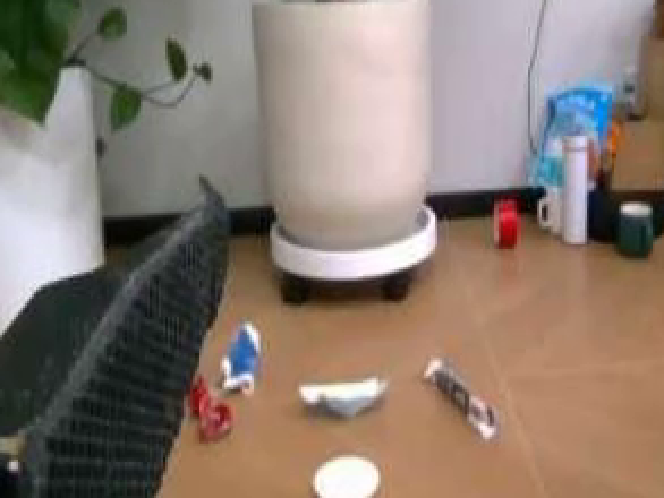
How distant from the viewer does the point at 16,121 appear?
1.60 metres

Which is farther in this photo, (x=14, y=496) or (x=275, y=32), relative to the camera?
(x=275, y=32)

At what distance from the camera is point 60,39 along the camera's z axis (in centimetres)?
148.0

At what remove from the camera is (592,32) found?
198.7cm

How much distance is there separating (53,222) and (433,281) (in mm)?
836

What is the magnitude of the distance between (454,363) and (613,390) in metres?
0.30

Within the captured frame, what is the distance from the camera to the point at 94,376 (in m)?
0.09

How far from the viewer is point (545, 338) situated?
1423 millimetres

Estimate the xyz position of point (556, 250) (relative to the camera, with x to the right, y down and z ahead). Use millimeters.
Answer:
(586, 2, 1837)

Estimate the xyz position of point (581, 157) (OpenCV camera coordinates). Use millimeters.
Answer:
(640, -177, 1791)

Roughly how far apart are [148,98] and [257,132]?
293 mm

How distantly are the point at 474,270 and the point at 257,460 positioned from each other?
77.0 cm

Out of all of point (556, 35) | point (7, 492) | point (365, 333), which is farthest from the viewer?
point (556, 35)

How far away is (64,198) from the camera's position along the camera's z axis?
5.536ft

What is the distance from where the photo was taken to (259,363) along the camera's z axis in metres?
1.45

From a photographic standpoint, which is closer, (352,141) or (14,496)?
(14,496)

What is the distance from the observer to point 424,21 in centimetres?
159.3

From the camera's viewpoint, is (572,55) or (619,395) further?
(572,55)

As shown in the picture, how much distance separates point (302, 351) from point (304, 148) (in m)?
0.33

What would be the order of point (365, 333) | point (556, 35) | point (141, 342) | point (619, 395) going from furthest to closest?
point (556, 35) > point (365, 333) > point (619, 395) > point (141, 342)

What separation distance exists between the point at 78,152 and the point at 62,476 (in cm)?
171.6

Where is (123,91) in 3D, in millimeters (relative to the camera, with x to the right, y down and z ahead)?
(-423, -249, 1611)

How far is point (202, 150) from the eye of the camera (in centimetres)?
212.3
